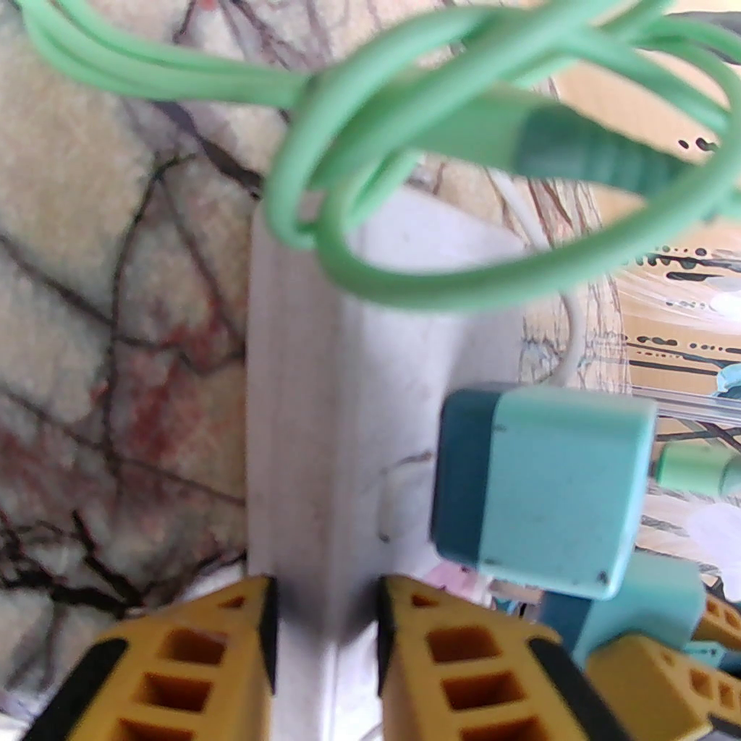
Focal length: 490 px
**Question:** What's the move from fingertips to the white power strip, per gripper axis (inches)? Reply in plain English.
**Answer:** Using the gripper's own axes, the move from the fingertips to the white power strip is 0.3 in right, 1.7 in up and 0.3 in forward.

